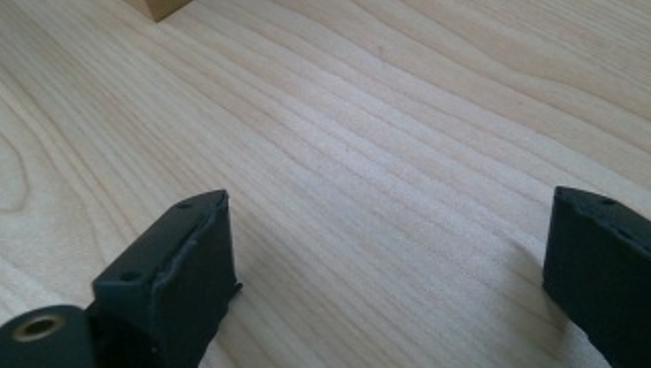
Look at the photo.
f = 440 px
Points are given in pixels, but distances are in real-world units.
pixel (x=413, y=1) distance from pixel (x=403, y=112)	4.9 cm
pixel (x=407, y=118) vs pixel (x=546, y=314) nearer	Pixel (x=546, y=314)
farther of pixel (x=403, y=112) and pixel (x=124, y=9)	Pixel (x=124, y=9)
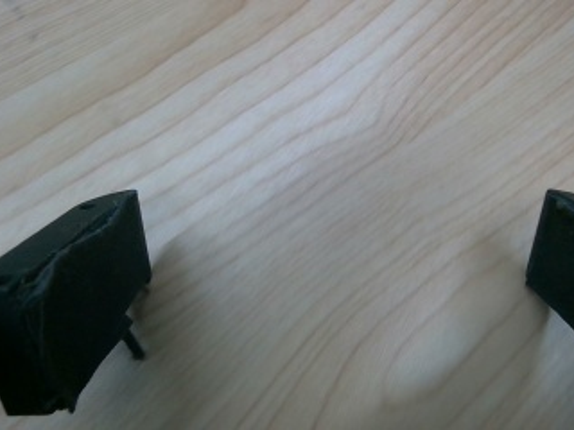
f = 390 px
pixel (x=230, y=95) distance from pixel (x=226, y=111)	0.6 cm
pixel (x=239, y=396) vs pixel (x=34, y=33) nearer	Pixel (x=239, y=396)
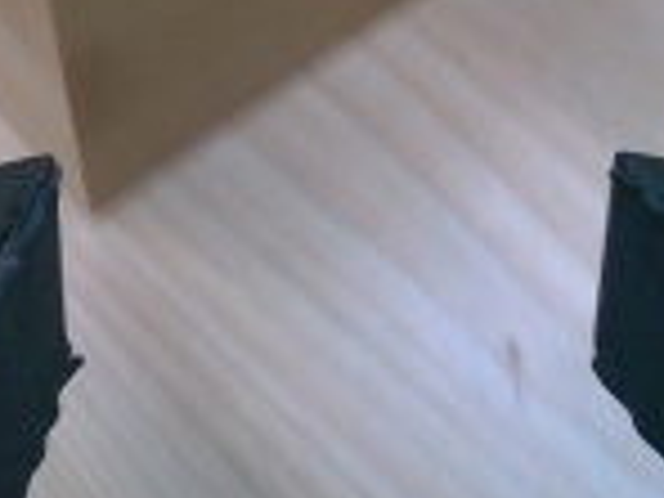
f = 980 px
pixel (x=235, y=213) distance from pixel (x=69, y=114)	4.0 cm
pixel (x=581, y=284) vs pixel (x=69, y=114) nearer	Pixel (x=69, y=114)
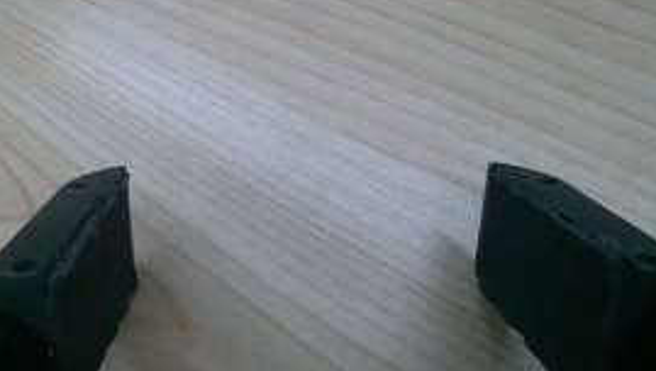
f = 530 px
pixel (x=647, y=223) distance from pixel (x=484, y=3)	6.7 cm
pixel (x=354, y=267) vs pixel (x=484, y=3) nearer	Pixel (x=354, y=267)
